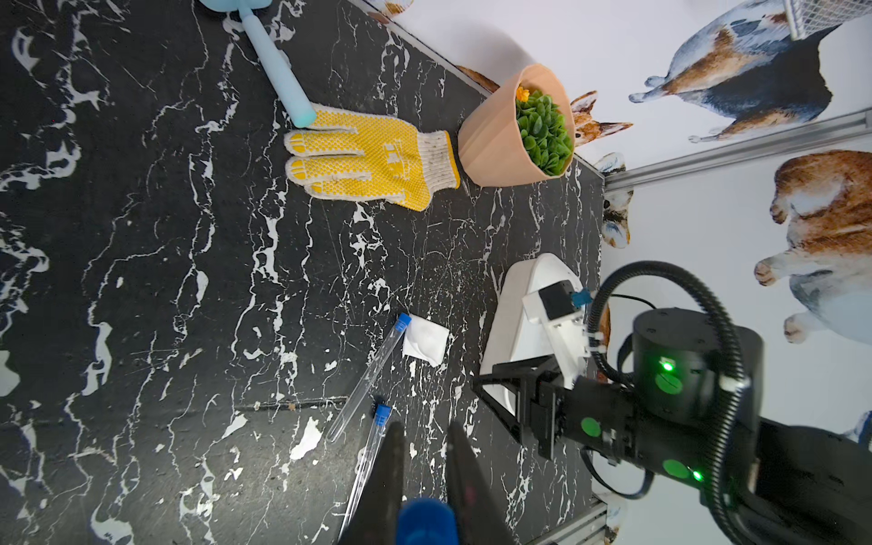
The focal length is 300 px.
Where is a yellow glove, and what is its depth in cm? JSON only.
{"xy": [364, 157], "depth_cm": 35.6}
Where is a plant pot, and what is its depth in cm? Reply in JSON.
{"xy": [497, 163], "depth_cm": 40.6}
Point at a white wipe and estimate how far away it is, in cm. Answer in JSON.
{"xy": [425, 339], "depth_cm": 41.2}
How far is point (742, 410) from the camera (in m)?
0.18
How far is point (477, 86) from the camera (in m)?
0.50
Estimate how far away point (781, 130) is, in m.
0.57
